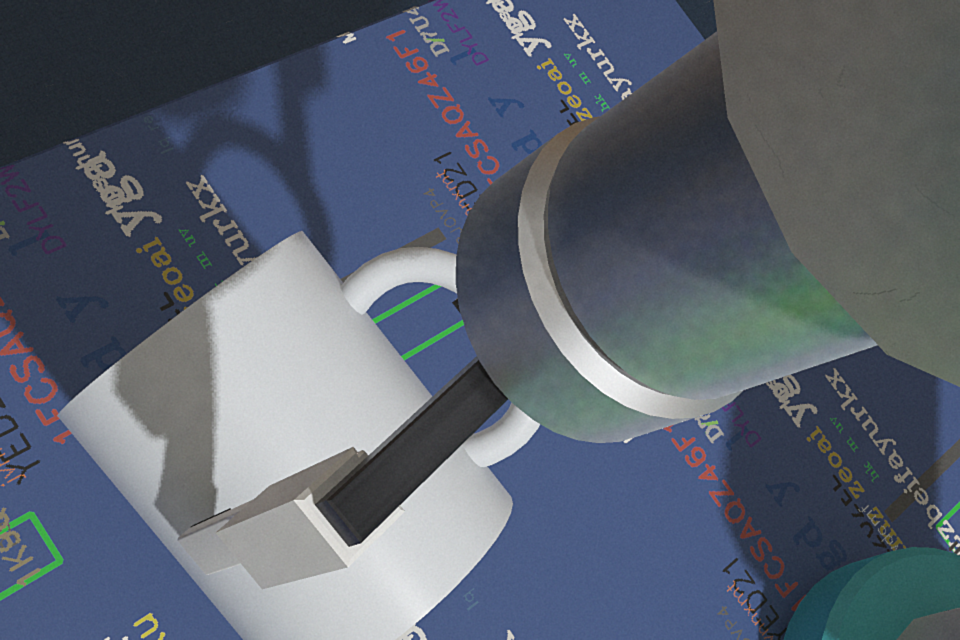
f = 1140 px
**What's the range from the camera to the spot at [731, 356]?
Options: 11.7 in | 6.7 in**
6.7 in

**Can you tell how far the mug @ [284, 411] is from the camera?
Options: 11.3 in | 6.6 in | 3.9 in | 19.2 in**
11.3 in

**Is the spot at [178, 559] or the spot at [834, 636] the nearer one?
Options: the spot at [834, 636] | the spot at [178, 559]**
the spot at [178, 559]

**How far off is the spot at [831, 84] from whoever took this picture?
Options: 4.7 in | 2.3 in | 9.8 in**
4.7 in

